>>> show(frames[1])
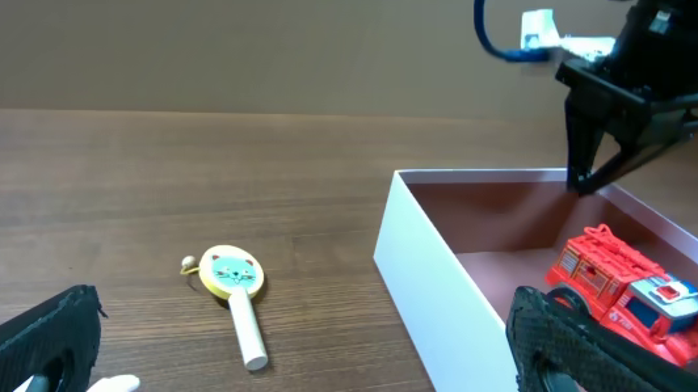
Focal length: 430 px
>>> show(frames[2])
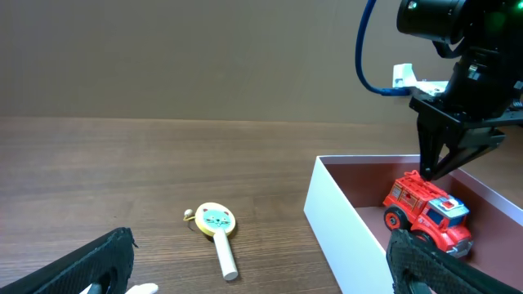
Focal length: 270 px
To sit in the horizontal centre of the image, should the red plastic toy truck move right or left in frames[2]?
left

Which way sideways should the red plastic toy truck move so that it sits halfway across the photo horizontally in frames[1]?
left

